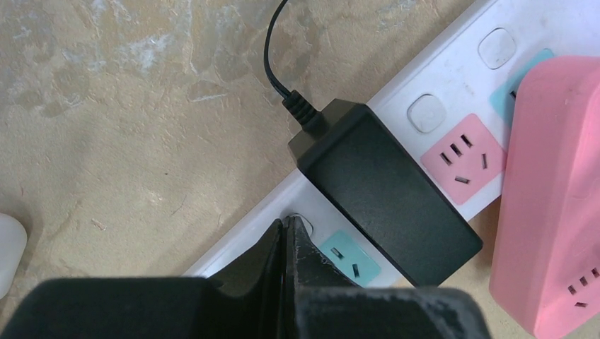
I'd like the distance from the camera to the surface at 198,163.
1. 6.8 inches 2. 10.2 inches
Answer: 1. 6.8 inches
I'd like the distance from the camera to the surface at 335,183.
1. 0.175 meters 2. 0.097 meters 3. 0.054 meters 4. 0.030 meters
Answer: 2. 0.097 meters
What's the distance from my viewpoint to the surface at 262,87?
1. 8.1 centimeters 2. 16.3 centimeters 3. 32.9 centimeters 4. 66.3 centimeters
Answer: 2. 16.3 centimeters
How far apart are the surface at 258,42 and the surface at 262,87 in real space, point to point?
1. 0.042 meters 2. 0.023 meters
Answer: 2. 0.023 meters
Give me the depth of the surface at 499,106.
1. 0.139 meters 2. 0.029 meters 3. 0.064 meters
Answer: 1. 0.139 meters
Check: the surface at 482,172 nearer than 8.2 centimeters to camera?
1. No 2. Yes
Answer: 1. No
